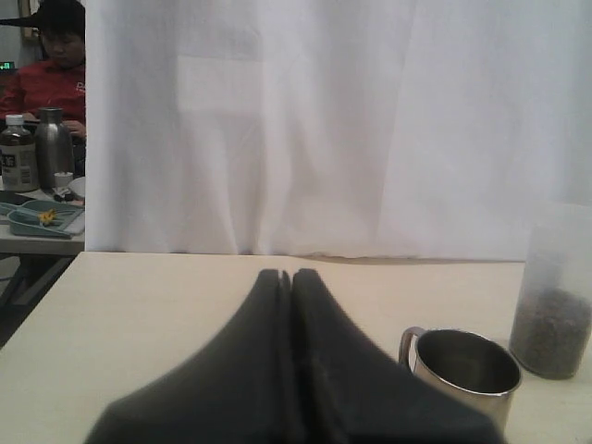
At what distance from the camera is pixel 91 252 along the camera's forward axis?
2.254ft

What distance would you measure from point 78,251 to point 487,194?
0.657m

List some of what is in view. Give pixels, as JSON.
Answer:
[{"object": "clear container", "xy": [554, 306]}]

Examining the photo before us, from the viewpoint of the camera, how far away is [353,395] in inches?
2.42

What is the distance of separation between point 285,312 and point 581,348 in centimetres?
50.0

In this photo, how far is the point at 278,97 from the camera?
0.641 metres

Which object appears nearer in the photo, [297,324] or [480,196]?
[297,324]

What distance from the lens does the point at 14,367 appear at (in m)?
0.444

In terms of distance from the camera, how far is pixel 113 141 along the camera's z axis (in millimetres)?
645

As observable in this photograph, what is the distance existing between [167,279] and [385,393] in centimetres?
59.7

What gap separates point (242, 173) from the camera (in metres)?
0.669

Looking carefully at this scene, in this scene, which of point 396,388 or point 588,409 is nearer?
point 396,388

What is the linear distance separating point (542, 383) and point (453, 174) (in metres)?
0.317

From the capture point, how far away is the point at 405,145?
2.214 ft

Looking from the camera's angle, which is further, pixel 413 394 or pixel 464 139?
pixel 464 139

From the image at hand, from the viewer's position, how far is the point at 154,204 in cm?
67.7

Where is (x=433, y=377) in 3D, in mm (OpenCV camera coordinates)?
(107, 136, 353)

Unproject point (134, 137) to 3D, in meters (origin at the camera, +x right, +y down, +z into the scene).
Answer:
(-0.225, -0.090, 0.646)
